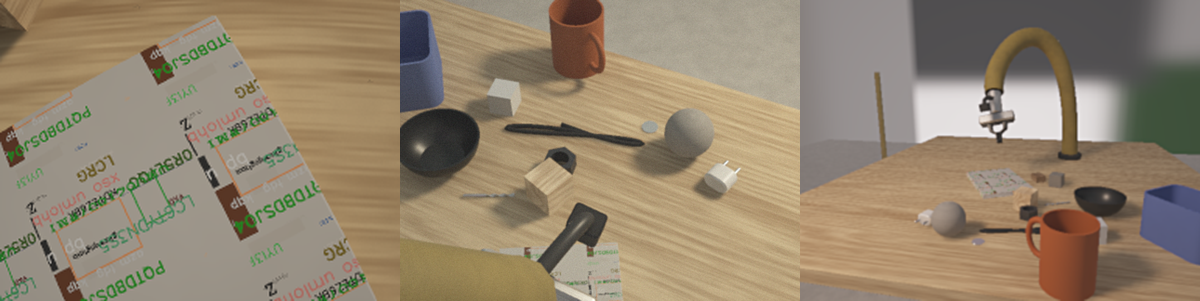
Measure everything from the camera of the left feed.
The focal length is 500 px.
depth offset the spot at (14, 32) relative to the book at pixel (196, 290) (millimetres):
59
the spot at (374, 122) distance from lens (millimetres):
211
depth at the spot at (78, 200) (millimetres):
204
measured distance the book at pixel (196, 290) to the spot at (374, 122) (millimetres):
104
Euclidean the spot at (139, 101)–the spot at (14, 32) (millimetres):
88
